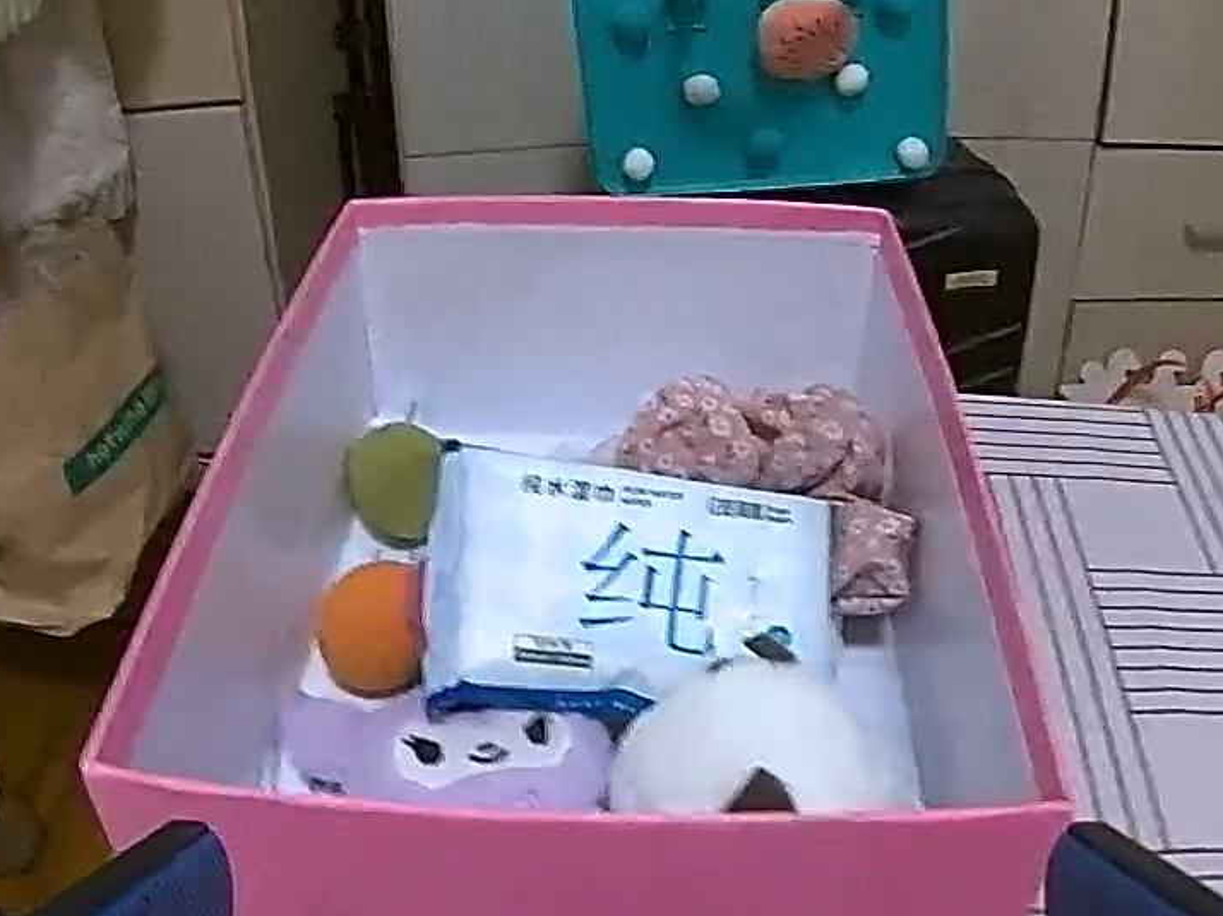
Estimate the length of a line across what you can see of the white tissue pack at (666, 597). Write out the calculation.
Physical size ≈ 12.3 cm
Endpoints: (423, 569), (838, 618)
Size in pixels = √((838 - 423)² + (618 - 569)²) = 418 px
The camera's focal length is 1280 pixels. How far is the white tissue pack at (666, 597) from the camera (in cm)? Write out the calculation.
Distance = focal length × physical size / size in pixels = 1280 × 12.3 / 418 = 37.7 cm
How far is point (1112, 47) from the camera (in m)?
1.152
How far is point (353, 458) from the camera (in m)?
0.468
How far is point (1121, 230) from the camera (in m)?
1.286
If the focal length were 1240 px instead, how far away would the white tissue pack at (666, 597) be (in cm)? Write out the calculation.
Distance = focal length × physical size / size in pixels = 1240 × 12.3 / 418 = 36.5 cm
